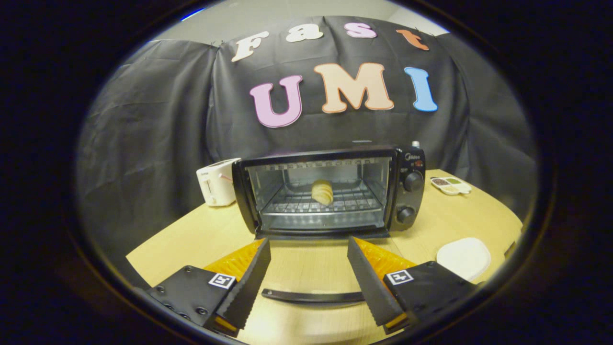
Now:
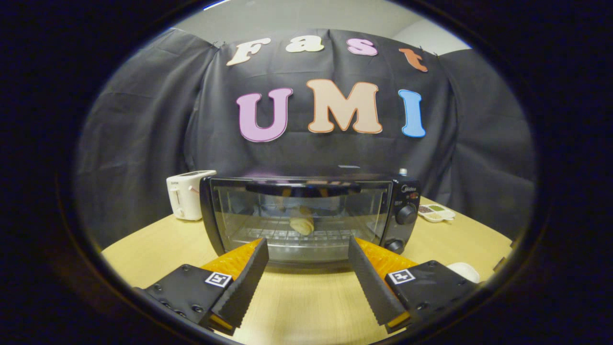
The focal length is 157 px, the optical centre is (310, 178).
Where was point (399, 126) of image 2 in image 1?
[410, 101]
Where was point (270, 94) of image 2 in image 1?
[281, 82]
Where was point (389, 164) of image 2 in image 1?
[404, 138]
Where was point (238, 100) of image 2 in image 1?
[251, 92]
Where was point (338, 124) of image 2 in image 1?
[351, 103]
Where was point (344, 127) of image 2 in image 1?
[356, 106]
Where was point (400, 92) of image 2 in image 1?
[406, 69]
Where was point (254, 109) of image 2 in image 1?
[268, 98]
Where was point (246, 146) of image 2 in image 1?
[266, 132]
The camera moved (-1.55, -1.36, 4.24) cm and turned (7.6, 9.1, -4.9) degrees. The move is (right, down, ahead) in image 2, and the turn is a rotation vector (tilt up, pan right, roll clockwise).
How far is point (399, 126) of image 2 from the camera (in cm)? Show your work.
Same point in image 1: (410, 101)
Lens distortion: too large to triangulate
Depth ≈ 65.3 cm
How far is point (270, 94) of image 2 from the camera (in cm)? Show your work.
Same point in image 1: (281, 82)
Lens distortion: too large to triangulate
Depth ≈ 65.7 cm
